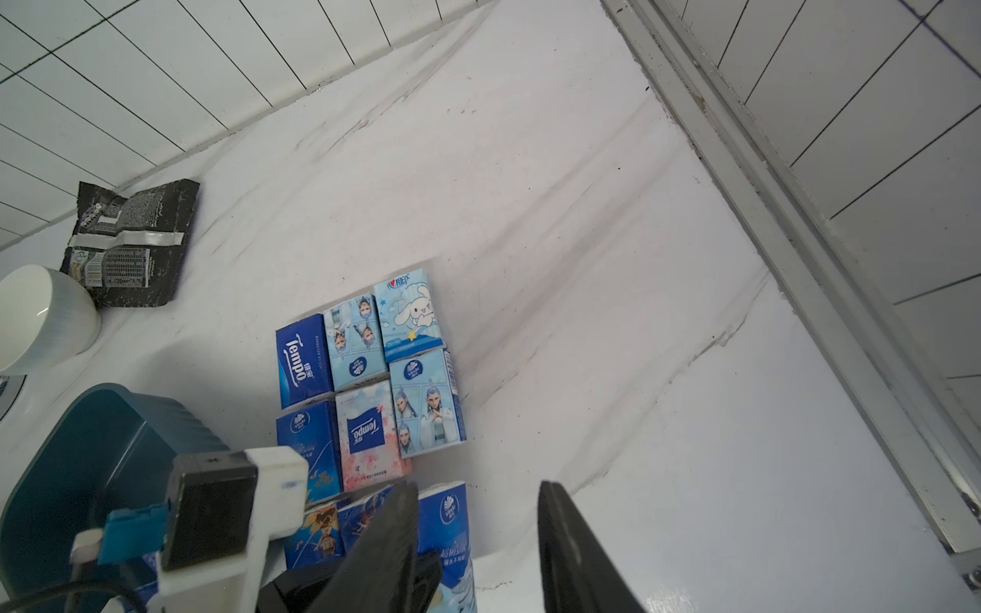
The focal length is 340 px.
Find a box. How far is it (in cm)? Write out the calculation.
Position in the image: (424, 381)
Opposite edges: (394, 408), (458, 397)
Span in the image = √((458 - 394)² + (408 - 397)²) = 65 px
Real span ≈ 5.4 cm
Distance from the camera = focal length · real span / span in the image = 340 · 5.4 / 65 = 28.2 cm
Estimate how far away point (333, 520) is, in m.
0.27
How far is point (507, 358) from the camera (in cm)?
30.3
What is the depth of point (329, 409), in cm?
30.2
